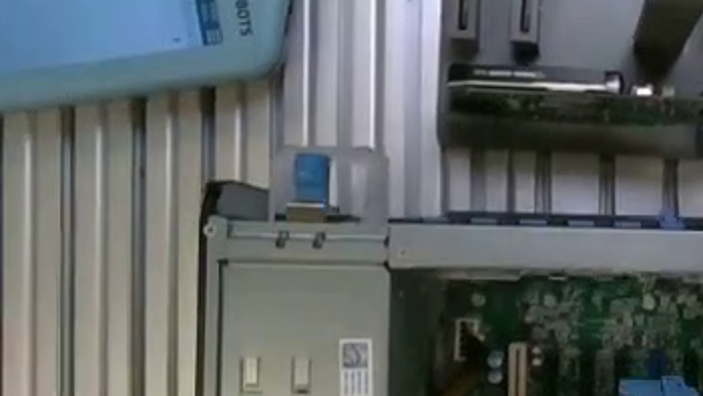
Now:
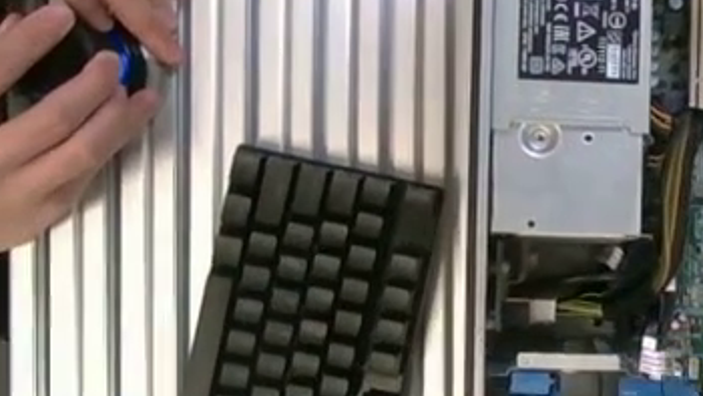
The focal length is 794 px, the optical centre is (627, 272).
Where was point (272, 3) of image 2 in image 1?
[85, 368]
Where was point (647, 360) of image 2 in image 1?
out of view
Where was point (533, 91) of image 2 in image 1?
out of view
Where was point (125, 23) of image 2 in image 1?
out of view
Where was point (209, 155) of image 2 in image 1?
out of view
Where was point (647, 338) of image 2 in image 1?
out of view
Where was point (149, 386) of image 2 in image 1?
out of view
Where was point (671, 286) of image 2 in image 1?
out of view
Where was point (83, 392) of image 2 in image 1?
out of view
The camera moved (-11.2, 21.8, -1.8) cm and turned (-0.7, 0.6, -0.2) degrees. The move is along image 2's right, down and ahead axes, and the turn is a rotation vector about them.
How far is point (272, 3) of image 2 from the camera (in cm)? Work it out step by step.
In image 1: (85, 368)
Lens distortion: too large to triangulate
Depth ≈ 48.7 cm
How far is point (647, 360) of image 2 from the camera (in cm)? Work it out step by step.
In image 1: out of view, so can't triangulate
Depth ≈ 42.8 cm
